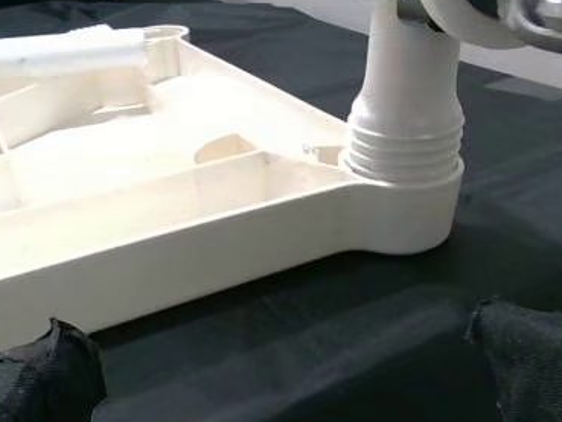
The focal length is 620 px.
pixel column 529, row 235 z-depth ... 289 millimeters.
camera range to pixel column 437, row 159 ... 255 millimeters.
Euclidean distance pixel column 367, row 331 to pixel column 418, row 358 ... 21 millimeters.
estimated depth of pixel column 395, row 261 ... 268 millimeters.
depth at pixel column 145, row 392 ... 197 millimeters.
